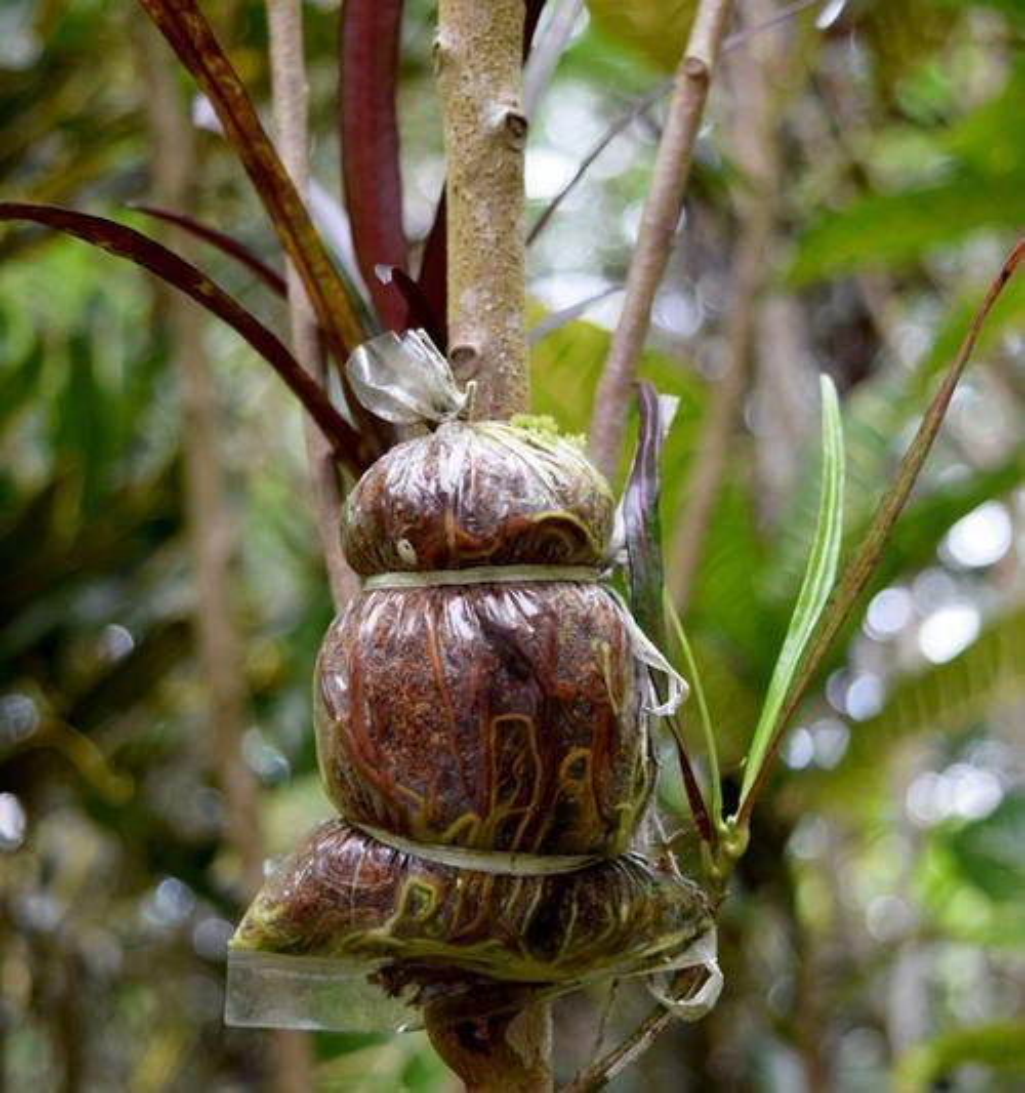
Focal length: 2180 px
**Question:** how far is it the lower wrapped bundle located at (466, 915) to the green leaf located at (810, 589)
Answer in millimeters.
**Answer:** 149

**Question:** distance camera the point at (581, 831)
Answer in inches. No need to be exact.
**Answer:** 22

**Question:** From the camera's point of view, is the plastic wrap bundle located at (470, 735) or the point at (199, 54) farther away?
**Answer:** point at (199, 54)

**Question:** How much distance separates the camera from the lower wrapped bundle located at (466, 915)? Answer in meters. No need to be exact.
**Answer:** 0.54

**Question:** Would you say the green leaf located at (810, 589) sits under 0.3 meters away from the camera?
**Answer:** No

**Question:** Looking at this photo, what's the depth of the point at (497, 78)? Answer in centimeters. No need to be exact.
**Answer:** 65

